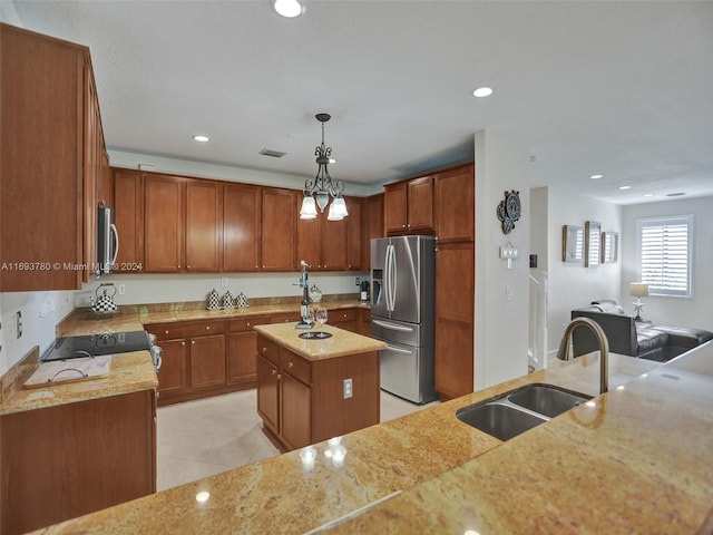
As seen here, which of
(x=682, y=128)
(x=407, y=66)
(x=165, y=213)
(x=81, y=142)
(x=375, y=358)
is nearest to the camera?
(x=81, y=142)

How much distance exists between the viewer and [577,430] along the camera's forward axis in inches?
37.7

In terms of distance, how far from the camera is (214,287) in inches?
178

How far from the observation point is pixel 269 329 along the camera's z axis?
119 inches

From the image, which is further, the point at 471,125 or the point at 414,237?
the point at 414,237

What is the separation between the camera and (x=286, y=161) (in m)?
4.28

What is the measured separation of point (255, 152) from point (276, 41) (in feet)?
6.91

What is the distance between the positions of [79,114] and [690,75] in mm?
3372

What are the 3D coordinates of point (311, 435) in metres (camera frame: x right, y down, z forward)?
(-0.30, 1.10, 2.38)

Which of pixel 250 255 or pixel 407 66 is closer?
pixel 407 66

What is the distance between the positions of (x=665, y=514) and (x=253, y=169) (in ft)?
15.8

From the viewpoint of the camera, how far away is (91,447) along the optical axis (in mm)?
1744

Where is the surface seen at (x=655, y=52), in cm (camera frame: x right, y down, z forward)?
(168, -120, 203)

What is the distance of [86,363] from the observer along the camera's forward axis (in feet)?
6.79

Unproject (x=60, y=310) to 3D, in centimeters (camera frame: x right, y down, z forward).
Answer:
(-246, 36, 301)

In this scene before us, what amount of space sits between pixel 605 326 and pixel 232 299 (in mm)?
4808

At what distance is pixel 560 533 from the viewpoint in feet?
1.90

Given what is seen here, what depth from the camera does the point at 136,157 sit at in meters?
3.96

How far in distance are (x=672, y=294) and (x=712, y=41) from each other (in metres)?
6.21

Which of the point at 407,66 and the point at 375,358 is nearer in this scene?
the point at 407,66

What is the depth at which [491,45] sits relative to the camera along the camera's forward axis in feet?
6.42

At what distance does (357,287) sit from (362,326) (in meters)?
1.01

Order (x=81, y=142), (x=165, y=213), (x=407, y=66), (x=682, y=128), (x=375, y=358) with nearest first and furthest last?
1. (x=81, y=142)
2. (x=407, y=66)
3. (x=375, y=358)
4. (x=682, y=128)
5. (x=165, y=213)
